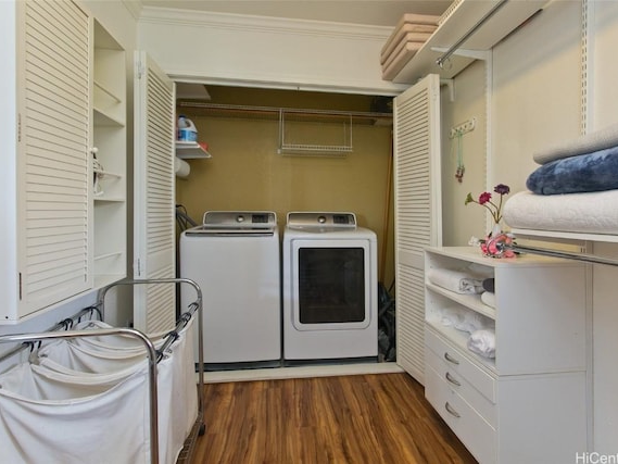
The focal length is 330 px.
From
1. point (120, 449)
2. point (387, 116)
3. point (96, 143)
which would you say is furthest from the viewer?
point (387, 116)

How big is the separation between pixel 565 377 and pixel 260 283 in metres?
1.79

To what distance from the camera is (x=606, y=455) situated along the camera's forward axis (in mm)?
1250

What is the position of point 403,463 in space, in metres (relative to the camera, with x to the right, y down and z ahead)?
(0.43, 1.05, 1.49)

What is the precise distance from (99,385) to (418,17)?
2.35 m

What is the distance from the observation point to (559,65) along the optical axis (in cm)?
141

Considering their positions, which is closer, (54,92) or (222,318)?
(54,92)

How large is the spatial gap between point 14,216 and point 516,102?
2137 millimetres

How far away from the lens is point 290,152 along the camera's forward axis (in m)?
3.11

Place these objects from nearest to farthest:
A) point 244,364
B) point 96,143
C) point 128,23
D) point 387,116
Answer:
1. point 96,143
2. point 128,23
3. point 244,364
4. point 387,116

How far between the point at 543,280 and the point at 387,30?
6.60 ft

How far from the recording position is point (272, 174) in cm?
312

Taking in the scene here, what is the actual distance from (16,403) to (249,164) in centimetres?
242

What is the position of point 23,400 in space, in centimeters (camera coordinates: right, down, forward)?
(-80, 47, 95)

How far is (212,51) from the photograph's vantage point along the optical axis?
2251mm

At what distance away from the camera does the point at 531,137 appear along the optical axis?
1.58 meters

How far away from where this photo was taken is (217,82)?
2.28 metres

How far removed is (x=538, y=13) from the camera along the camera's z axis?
152 centimetres

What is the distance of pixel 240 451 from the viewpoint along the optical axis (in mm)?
1596

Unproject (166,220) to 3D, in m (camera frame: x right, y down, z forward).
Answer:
(-0.90, -0.08, 2.12)

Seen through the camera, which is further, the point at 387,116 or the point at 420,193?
the point at 387,116

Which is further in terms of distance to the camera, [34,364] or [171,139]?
[171,139]

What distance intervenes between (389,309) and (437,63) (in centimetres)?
189
